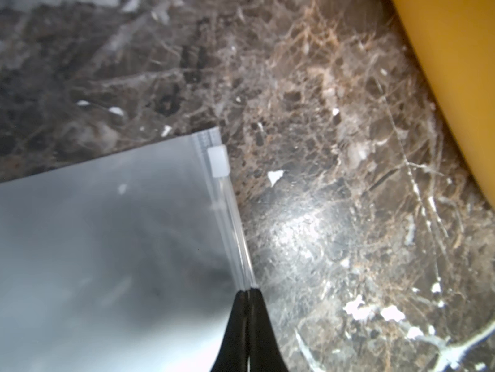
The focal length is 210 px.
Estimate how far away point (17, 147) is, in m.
0.08
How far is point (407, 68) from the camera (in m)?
0.10
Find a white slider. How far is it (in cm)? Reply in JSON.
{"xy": [217, 161], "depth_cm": 9.2}
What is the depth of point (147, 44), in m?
0.08
